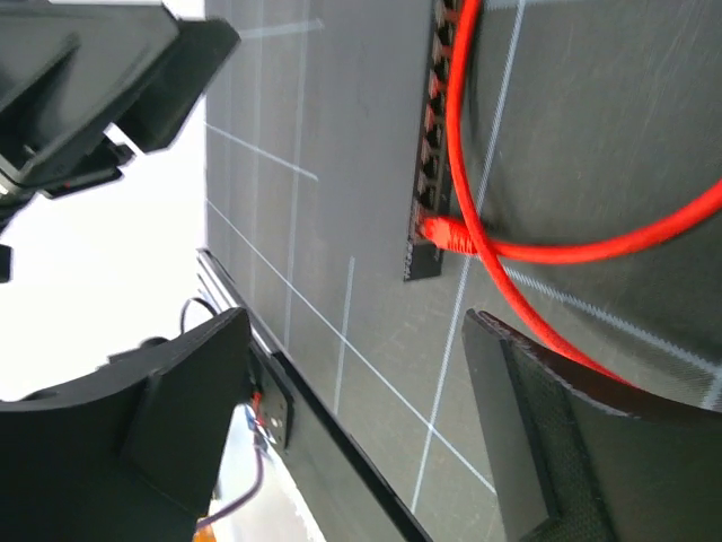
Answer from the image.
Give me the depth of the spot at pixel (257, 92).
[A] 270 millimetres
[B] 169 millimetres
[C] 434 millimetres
C
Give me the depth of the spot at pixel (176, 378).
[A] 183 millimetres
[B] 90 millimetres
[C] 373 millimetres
B
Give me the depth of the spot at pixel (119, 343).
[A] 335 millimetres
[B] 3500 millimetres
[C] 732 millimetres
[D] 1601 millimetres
C
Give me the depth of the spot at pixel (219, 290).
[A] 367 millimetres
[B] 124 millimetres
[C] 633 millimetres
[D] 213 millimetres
C
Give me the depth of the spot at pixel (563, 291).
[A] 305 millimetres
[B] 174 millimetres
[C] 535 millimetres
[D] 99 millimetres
B
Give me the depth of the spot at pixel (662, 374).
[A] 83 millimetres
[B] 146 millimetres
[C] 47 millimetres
B
